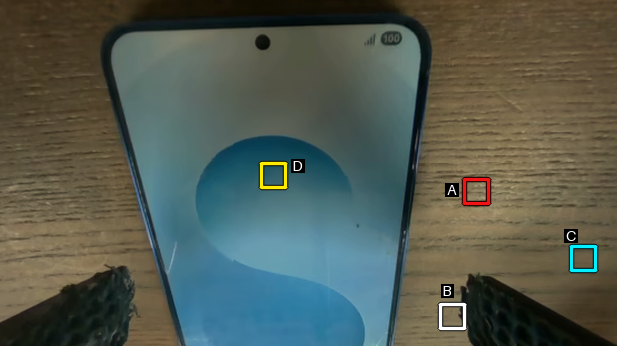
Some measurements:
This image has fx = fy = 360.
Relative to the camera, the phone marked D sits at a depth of 10 cm.
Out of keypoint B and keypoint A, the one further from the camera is keypoint B.
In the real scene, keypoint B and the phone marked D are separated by 9 cm, point to point.
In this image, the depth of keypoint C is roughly 12 cm.
